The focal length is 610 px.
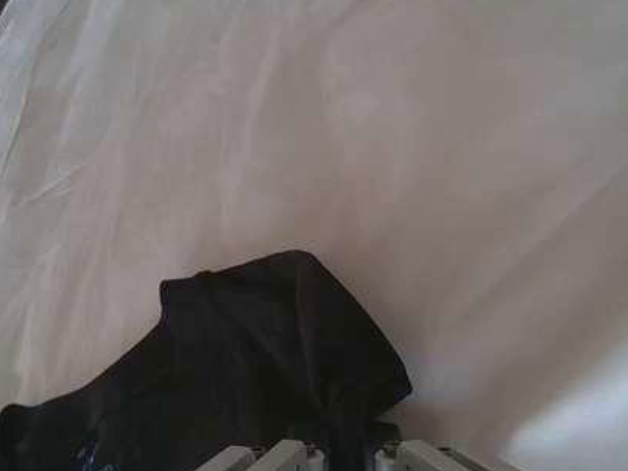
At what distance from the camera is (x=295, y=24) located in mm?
375

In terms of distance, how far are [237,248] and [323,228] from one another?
55 millimetres

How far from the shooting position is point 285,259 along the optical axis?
10.45 inches

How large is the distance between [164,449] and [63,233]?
26.2 cm

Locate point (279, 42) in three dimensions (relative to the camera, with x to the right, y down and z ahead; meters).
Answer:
(-0.021, -0.115, 0.379)

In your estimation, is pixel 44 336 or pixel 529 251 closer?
pixel 529 251

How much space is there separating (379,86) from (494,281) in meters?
0.13

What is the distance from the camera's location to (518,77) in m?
0.25

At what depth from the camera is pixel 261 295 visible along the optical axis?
10.45 inches

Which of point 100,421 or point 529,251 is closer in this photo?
point 529,251

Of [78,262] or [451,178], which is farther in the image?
[78,262]

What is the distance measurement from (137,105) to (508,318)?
15.14 inches

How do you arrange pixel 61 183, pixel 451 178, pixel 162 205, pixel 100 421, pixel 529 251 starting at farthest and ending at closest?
pixel 61 183 → pixel 162 205 → pixel 100 421 → pixel 451 178 → pixel 529 251

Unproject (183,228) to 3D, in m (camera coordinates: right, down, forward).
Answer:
(-0.075, -0.004, 0.352)

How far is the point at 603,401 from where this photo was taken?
16.4 centimetres

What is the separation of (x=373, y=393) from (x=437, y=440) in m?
0.03

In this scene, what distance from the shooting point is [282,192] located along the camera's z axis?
1.007ft

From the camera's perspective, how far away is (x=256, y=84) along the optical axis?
1.226 feet

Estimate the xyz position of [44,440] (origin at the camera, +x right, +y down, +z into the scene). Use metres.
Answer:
(-0.152, 0.116, 0.333)

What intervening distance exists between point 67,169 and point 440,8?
1.227ft

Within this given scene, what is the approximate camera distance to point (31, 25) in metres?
0.99

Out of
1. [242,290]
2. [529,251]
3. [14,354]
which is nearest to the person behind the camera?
[529,251]

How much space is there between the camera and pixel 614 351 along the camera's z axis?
170 millimetres
